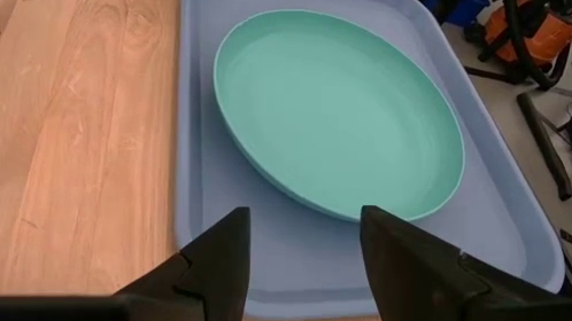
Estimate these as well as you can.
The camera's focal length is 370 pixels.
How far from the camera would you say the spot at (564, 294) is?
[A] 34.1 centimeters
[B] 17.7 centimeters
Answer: A
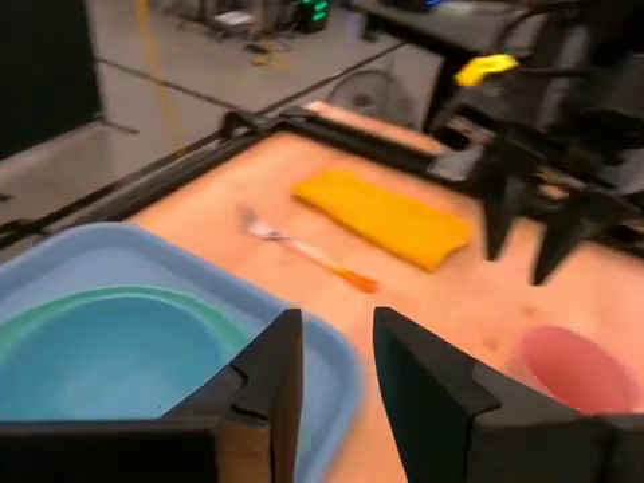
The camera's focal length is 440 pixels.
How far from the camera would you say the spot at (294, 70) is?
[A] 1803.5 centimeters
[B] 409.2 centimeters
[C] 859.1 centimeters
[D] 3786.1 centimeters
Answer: B
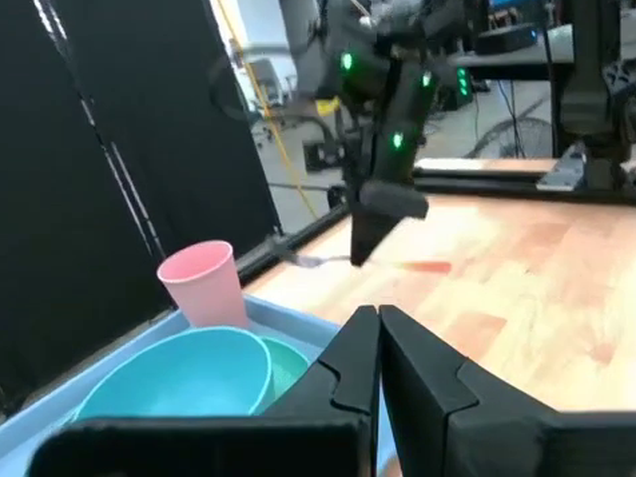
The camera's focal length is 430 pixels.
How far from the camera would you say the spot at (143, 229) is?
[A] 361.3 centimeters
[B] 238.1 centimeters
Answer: B
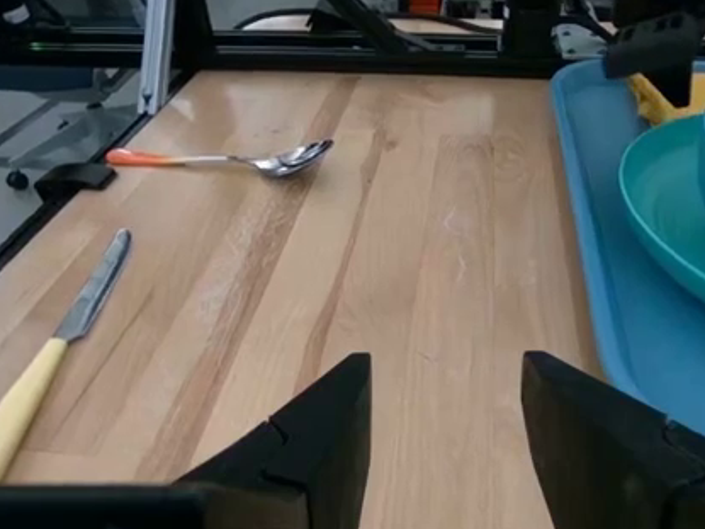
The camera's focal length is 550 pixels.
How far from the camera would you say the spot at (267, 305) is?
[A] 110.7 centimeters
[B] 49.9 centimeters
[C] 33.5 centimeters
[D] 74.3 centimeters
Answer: C
